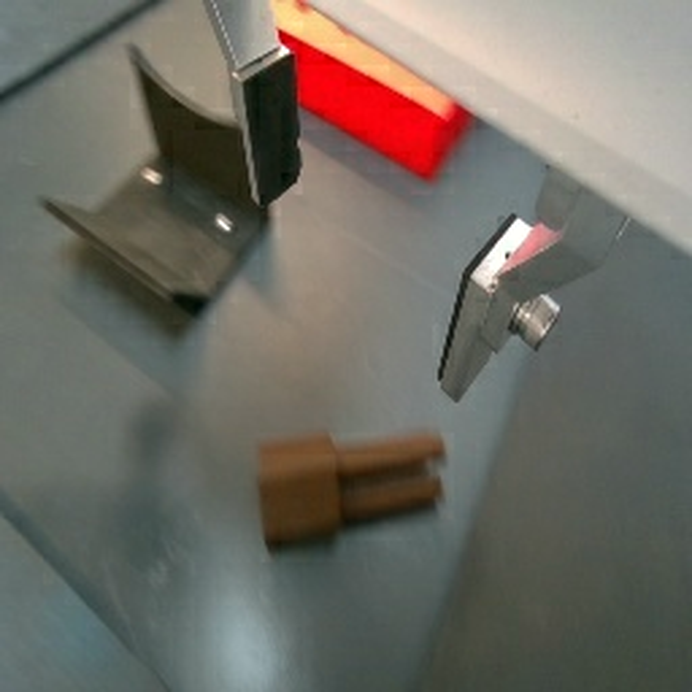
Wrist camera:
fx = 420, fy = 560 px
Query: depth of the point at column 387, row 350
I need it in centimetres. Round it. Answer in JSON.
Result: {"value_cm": 29}
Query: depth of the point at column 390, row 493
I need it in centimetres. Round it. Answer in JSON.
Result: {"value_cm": 23}
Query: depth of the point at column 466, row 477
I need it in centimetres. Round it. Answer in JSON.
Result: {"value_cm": 25}
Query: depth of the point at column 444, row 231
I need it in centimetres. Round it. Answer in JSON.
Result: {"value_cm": 34}
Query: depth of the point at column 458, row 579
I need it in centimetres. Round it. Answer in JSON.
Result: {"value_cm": 22}
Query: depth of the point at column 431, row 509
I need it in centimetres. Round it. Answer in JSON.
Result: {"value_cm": 24}
